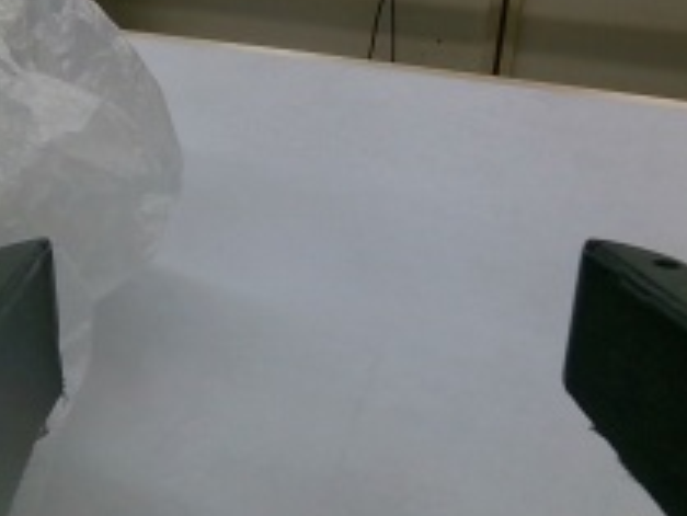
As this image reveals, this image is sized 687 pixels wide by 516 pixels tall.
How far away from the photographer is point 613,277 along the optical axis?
0.10 meters

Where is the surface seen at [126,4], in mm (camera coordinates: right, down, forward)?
(-554, -648, 1750)

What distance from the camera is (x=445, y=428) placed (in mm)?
230

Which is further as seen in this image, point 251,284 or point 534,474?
point 251,284

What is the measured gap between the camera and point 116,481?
0.675 ft

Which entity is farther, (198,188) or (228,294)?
(198,188)

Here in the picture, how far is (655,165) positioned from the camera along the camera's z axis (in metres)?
0.39

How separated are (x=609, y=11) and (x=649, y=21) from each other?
76 mm

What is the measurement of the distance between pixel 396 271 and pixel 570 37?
140.5 cm

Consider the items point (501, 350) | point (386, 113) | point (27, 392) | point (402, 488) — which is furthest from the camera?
point (386, 113)

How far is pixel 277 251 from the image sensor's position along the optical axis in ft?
1.02

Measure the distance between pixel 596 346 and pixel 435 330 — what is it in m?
0.17

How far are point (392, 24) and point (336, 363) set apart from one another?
1476mm

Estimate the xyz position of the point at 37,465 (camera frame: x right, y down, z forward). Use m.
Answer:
(-0.093, 0.063, 0.209)

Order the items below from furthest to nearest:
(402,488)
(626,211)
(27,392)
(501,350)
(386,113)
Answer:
(386,113) > (626,211) > (501,350) > (402,488) > (27,392)

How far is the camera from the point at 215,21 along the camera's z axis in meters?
1.72

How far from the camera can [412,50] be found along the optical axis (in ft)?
5.36

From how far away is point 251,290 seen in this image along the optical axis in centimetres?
28.7

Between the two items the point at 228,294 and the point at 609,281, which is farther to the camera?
the point at 228,294

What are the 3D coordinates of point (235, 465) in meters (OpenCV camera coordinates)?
(-0.033, 0.062, 0.214)

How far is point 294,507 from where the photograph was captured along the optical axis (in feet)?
0.67

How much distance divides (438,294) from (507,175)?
0.11 meters

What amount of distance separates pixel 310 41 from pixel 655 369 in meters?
1.68
